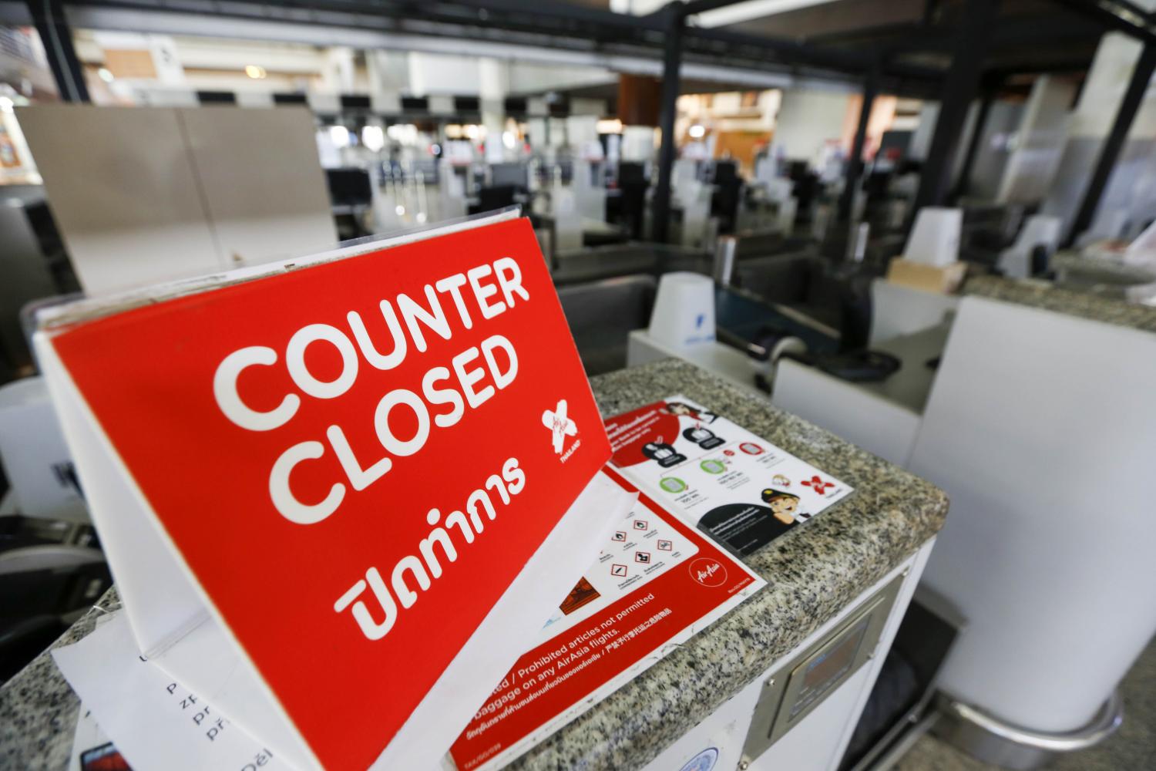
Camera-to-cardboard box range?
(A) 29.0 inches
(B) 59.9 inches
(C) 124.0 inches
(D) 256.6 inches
(B)
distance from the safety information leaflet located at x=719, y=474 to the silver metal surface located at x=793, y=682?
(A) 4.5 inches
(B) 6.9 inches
(B)
